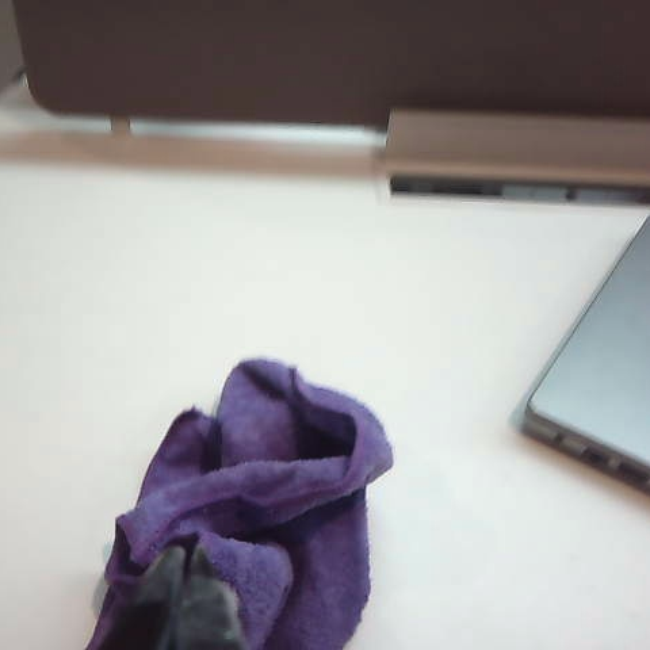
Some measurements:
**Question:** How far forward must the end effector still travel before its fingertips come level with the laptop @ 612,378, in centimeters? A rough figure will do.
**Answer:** 26 cm.

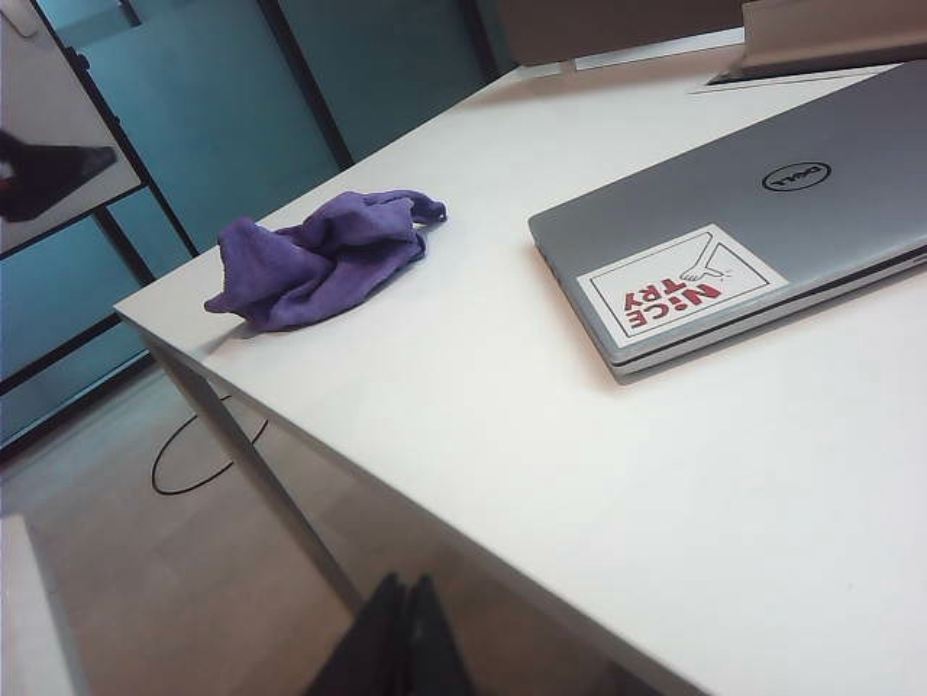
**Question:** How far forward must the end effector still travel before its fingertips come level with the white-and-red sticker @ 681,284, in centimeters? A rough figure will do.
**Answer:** 28 cm.

